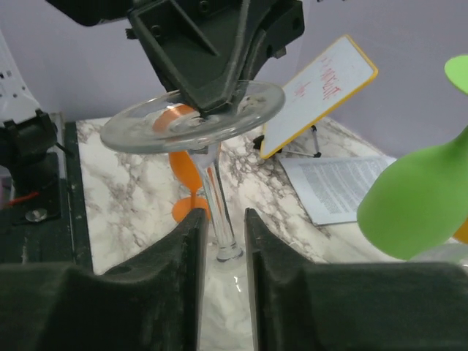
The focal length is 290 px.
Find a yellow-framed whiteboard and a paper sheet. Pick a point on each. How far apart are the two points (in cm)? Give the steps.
Yellow-framed whiteboard: at (341, 69), depth ≈ 61.3 cm
Paper sheet: at (330, 186), depth ≈ 62.4 cm
Gap across the image ≈ 25.2 cm
Depth gap = 62.4 − 61.3 = 1.1 cm
Distance = √(gap across the image² + depth gap²) = √(25.2² + 1.1²) = 25.2 cm
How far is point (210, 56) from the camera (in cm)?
13.3
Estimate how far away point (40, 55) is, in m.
0.648
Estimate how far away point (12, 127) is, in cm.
41.4
